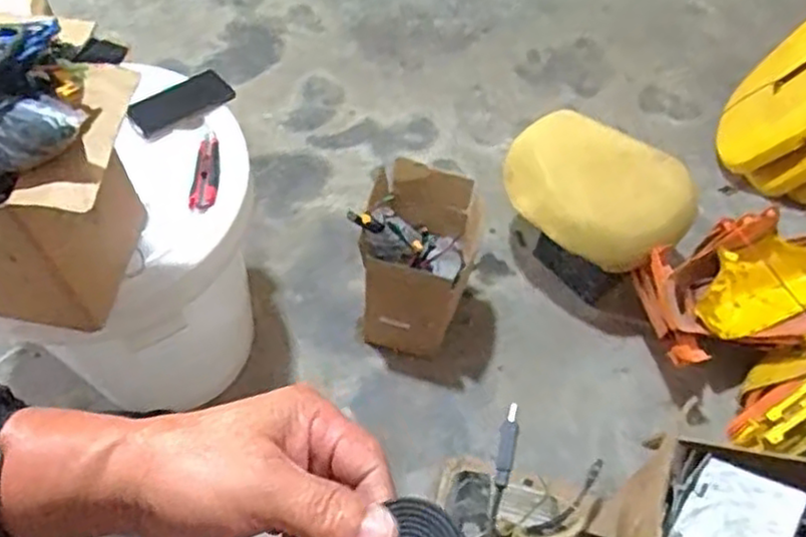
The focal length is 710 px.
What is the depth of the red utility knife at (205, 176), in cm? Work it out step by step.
Opposite edges: (214, 134), (198, 210)
True size across the view ~ 11.5 cm
Size in pixels = sqrt((214 - 198)**2 + (210 - 134)**2) = 78 px
Distance from the camera = focal length * true size / size in pixels = 710 * 11.5 / 78 = 104.7 cm
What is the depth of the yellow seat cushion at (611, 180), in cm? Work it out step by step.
Opposite edges: (510, 145), (684, 236)
True size across the view ~ 38.1 cm
Size in pixels = sqrt((684 - 510)**2 + (236 - 145)**2) = 196 px
Distance from the camera = focal length * true size / size in pixels = 710 * 38.1 / 196 = 138.0 cm
